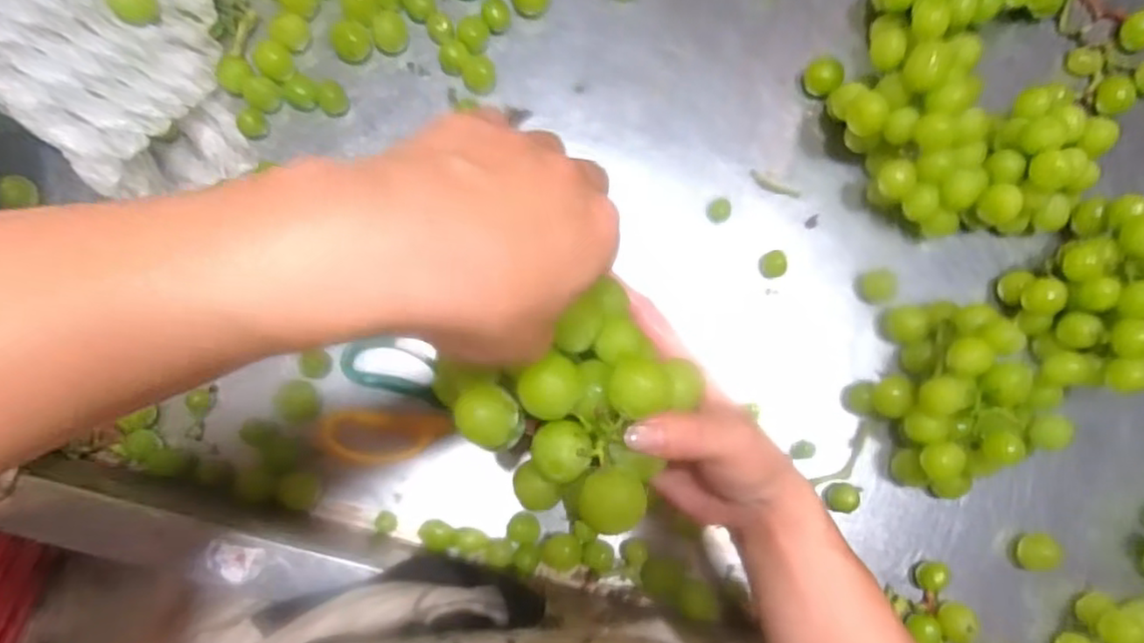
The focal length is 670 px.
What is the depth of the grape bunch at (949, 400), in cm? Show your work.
Edges: (844, 393), (1070, 393)
Actual size ~ 15.9 cm
Size in pixels = 1070 - 844 = 226 px
Distance = focal length * actual size / size in pixels = 670 * 15.9 / 226 = 47.1 cm
